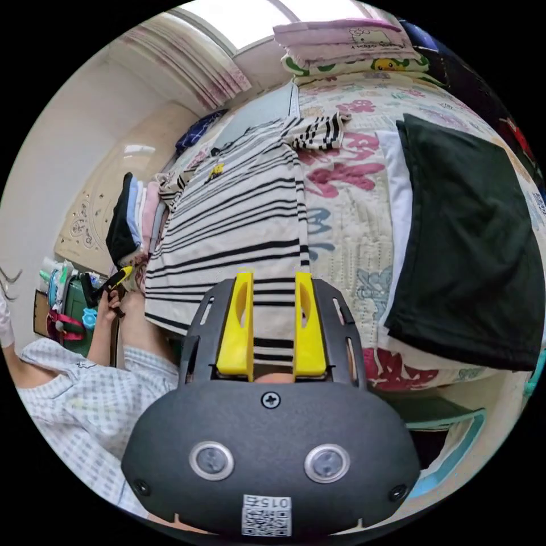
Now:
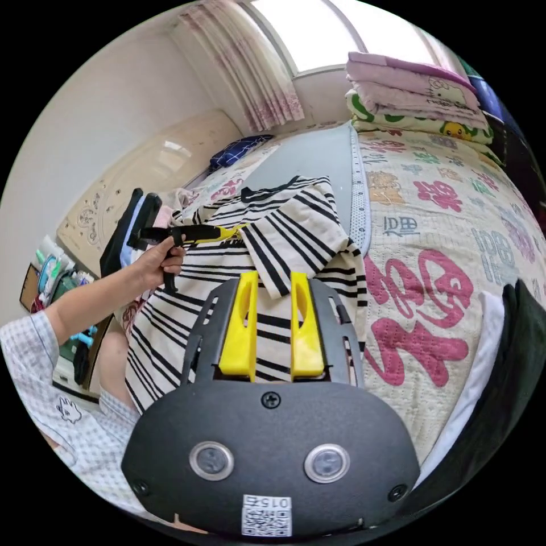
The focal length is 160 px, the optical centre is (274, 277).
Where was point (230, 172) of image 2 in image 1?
[197, 147]
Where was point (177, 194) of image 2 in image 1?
[156, 177]
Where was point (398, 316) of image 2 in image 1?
[322, 165]
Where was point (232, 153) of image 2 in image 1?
[194, 133]
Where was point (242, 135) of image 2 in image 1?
[199, 117]
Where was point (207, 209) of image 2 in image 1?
[187, 172]
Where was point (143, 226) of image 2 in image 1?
moved
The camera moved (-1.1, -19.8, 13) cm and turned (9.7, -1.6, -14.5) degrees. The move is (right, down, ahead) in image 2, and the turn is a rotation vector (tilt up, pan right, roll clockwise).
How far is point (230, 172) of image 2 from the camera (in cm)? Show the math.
Same point in image 1: (197, 147)
Lens distortion: too large to triangulate
Depth ≈ 86.4 cm
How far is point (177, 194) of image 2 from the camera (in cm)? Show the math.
Same point in image 1: (156, 177)
Lens distortion: too large to triangulate
Depth ≈ 77.9 cm
